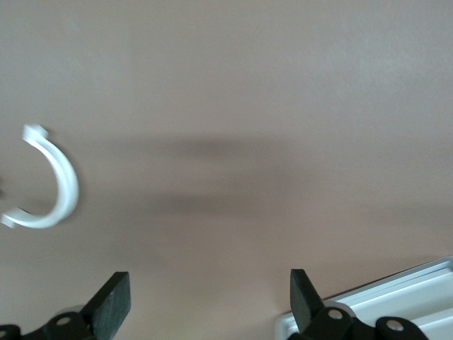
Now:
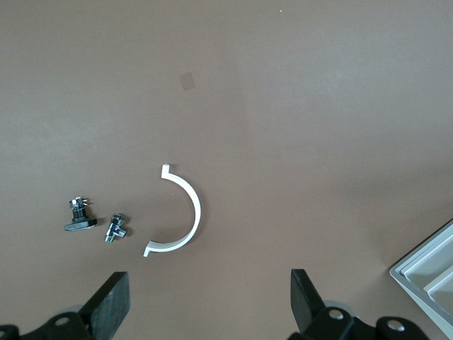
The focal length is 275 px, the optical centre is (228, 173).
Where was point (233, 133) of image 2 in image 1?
[121, 108]
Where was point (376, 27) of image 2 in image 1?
out of view
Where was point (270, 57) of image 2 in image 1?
[180, 17]
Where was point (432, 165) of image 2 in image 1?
[365, 210]
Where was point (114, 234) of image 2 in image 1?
out of view
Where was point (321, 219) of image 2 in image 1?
[212, 238]
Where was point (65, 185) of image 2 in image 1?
out of view
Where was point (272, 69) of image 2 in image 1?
[180, 34]
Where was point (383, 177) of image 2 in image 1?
[299, 209]
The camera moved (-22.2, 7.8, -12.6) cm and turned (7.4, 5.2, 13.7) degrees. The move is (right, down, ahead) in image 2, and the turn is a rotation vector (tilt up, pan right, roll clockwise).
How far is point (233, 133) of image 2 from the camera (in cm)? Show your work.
Match in image 1: (121, 108)
Lens distortion: small
Without the rotation = (121, 108) rotated by (-7.4, -5.2, -13.7) degrees = (85, 173)
Shift in x = 85 − 233 = -148 px
Pixels from centre = 85 − 228 = -143 px
Depth = (focal length × move right − pixels from centre × move ahead) / shift = (275 × (-22.2) − (-143) × (-12.6)) / (-148) = (-6105 − 1801.8) / (-148) = -7906.8 / (-148) = 53.4 cm
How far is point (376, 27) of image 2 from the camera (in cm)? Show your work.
Match in image 1: out of view, so can't triangulate
Depth by eye ≈ 50.2 cm
